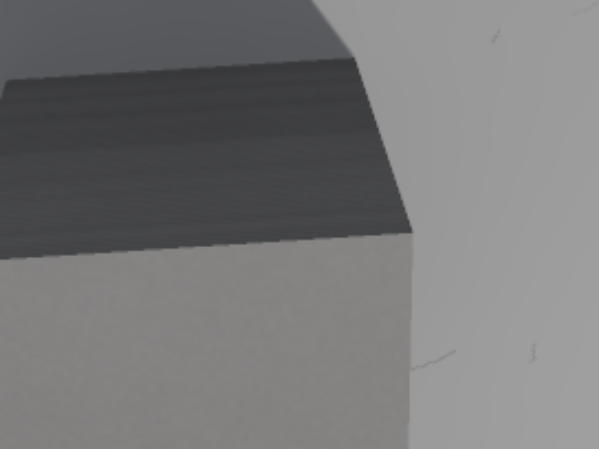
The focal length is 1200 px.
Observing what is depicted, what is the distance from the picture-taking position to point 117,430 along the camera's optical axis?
100mm

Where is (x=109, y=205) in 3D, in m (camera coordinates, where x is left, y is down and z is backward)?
(0.016, -0.002, -0.098)

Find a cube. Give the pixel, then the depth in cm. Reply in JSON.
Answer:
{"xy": [190, 329], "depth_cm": 9.6}

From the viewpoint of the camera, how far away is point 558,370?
0.480 feet

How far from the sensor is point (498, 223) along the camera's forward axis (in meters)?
0.14

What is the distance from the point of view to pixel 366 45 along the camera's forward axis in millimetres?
123

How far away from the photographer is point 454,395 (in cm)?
14.7

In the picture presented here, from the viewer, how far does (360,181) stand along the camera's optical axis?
3.95 inches

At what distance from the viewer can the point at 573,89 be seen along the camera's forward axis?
128mm

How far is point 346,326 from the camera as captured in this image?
0.10 metres
